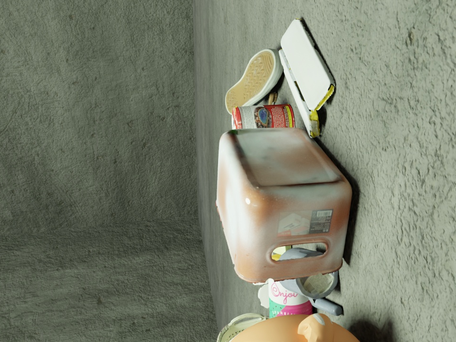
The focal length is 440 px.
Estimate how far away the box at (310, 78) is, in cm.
77.6
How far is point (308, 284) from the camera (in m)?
0.737
